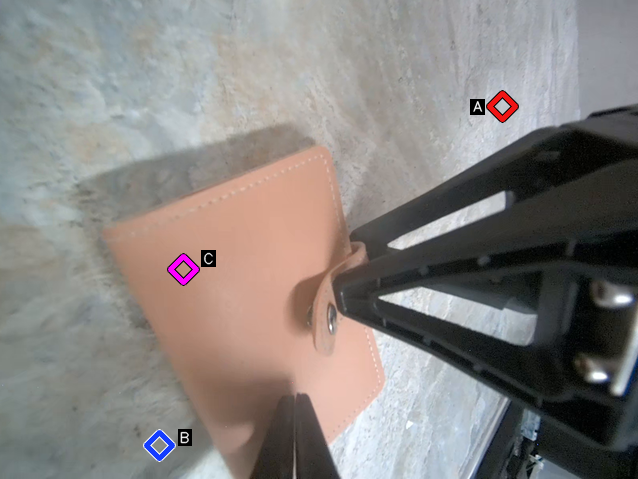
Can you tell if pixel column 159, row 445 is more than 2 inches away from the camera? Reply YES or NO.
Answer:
YES
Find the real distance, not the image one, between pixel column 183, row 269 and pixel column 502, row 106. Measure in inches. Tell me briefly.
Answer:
The real-world distance between pixel column 183, row 269 and pixel column 502, row 106 is approximately 9.8 inches.
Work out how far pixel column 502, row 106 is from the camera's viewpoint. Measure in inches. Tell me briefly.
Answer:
Pixel column 502, row 106 appears at a camera distance of 8.6 inches.
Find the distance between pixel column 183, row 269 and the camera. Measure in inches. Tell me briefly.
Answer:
The depth of pixel column 183, row 269 is 3.0 inches.
